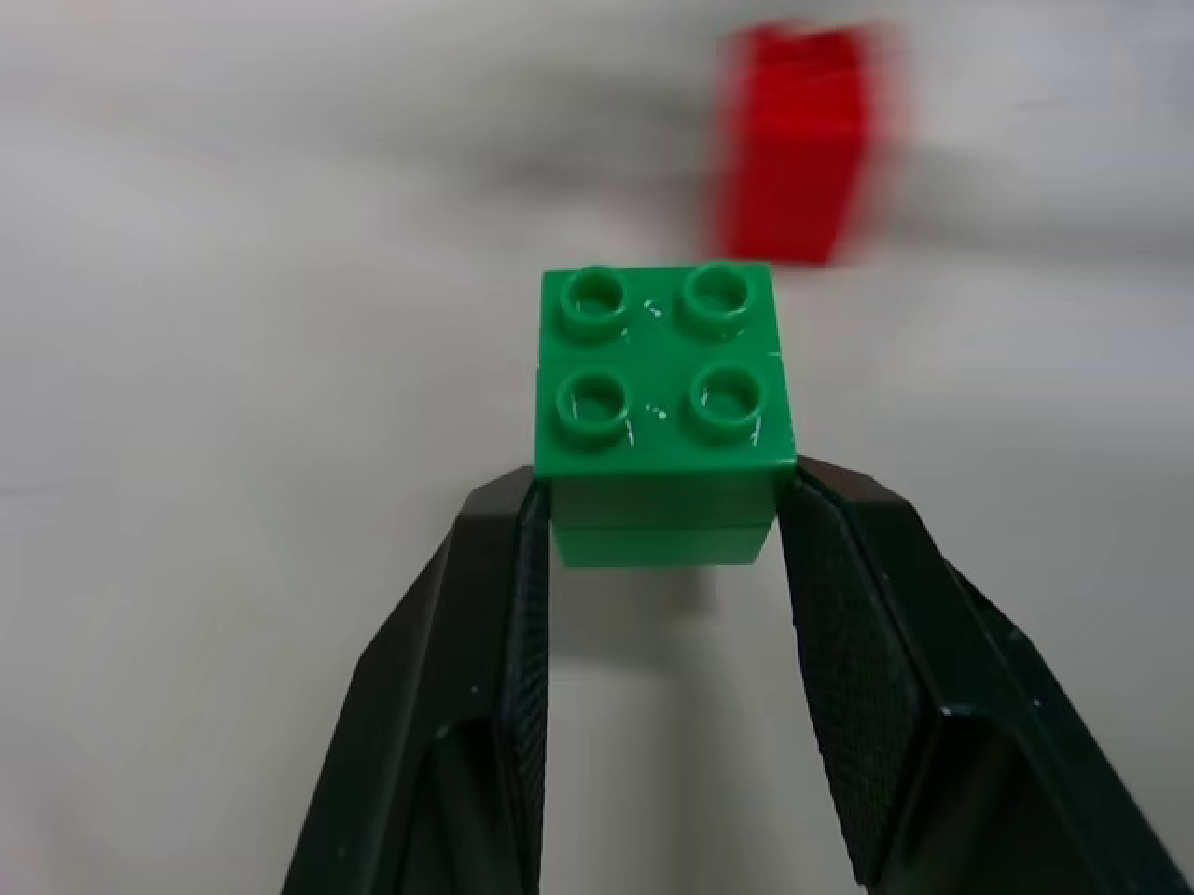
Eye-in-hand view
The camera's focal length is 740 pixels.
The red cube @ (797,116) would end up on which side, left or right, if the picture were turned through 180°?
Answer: left
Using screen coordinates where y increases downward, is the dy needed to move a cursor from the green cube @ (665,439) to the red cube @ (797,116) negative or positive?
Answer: negative
